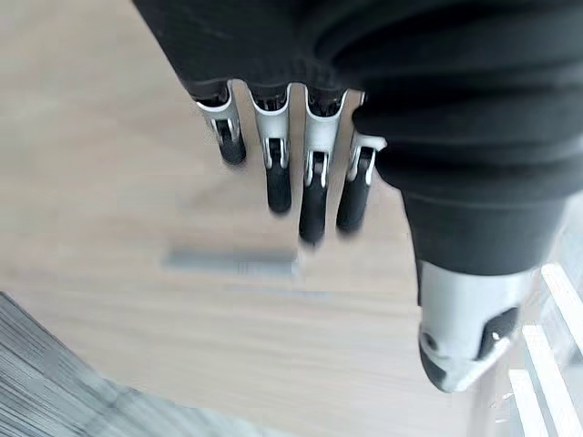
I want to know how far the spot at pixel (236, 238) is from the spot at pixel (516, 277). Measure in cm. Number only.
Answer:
23.4
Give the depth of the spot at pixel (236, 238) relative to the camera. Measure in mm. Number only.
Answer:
271
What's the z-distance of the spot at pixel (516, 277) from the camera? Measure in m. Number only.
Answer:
0.064
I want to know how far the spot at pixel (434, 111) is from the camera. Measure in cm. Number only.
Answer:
4.9
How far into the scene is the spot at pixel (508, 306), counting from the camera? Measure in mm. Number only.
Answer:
70
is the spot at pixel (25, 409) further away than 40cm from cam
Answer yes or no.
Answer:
Yes
